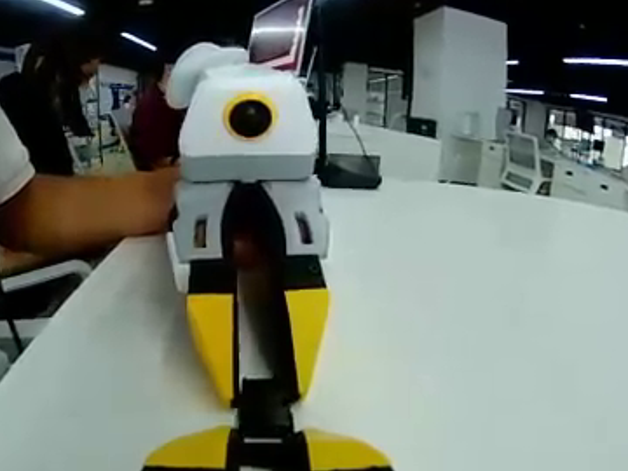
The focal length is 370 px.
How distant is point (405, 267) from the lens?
0.291 meters

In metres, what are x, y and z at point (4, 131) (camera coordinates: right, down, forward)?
(-0.299, -0.116, 0.260)

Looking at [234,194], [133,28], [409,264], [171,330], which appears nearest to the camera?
[171,330]

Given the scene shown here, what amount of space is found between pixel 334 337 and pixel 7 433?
0.569ft

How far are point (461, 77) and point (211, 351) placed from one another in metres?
4.957

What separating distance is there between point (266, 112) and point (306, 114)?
0.075ft

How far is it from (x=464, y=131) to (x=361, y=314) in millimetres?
4651

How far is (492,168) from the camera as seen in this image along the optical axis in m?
3.475

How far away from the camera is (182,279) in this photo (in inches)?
6.69

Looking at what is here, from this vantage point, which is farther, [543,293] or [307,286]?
[543,293]

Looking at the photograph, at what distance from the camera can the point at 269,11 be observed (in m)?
0.917

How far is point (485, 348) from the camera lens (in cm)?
19.0

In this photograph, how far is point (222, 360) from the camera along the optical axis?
5.54 inches

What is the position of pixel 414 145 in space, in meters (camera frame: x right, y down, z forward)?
(0.602, -0.541, 2.111)

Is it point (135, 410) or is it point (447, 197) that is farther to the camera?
point (447, 197)

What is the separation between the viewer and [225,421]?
13.3 centimetres

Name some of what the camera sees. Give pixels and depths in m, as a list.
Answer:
- buckle [266,412]: 0.132 m

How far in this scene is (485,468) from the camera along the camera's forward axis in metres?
0.113
